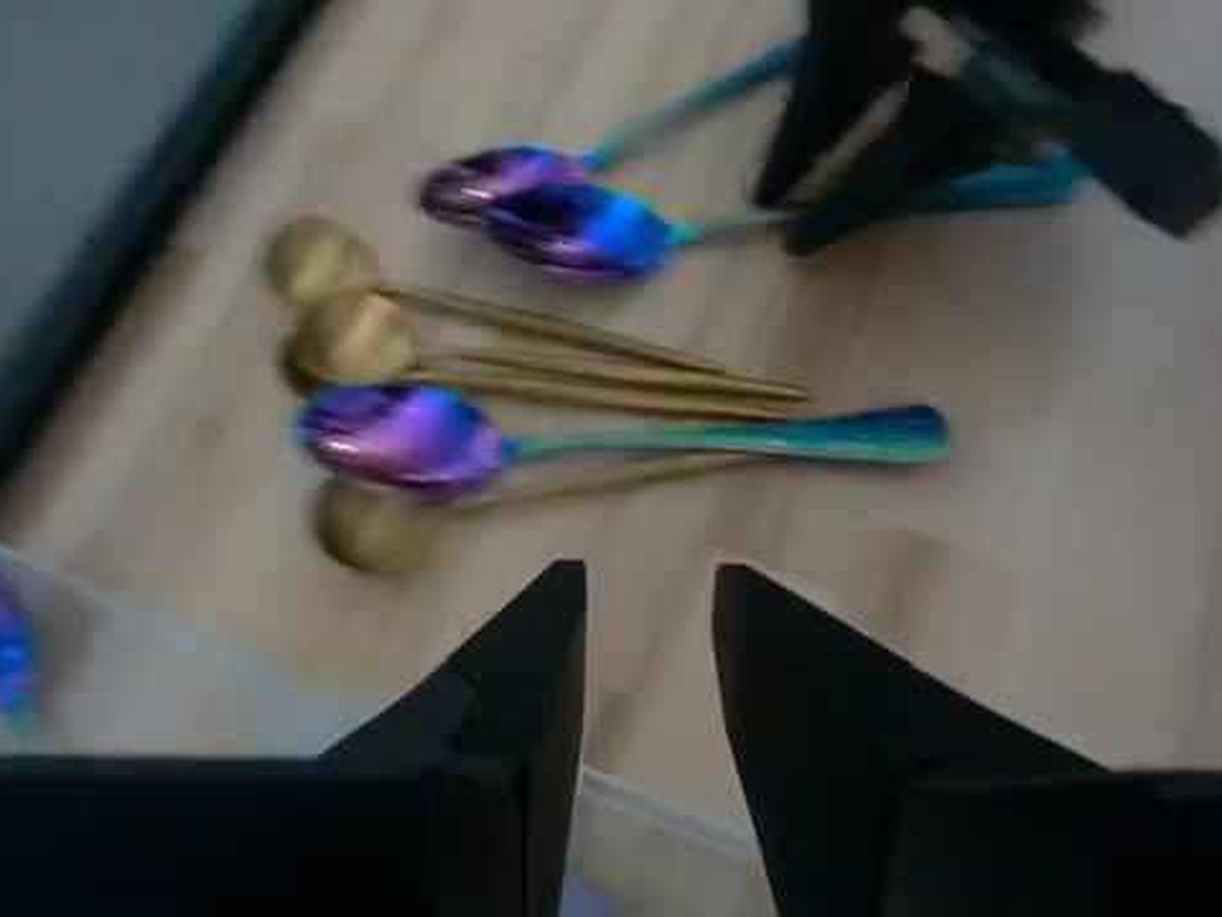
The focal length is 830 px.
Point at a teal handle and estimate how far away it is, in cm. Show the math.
Pixel: (897, 434)
Edges: (556, 434), (948, 434)
Apparent size = 948 - 556 = 392 px
True size ~ 12.3 cm
Depth = focal length * true size / apparent size = 830 * 12.3 / 392 = 26.0 cm
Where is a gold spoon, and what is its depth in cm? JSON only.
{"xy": [375, 531], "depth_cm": 26.4}
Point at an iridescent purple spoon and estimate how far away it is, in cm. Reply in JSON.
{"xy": [406, 436], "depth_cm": 26.4}
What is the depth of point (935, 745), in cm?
6.1
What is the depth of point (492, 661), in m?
0.076
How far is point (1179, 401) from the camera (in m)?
0.249
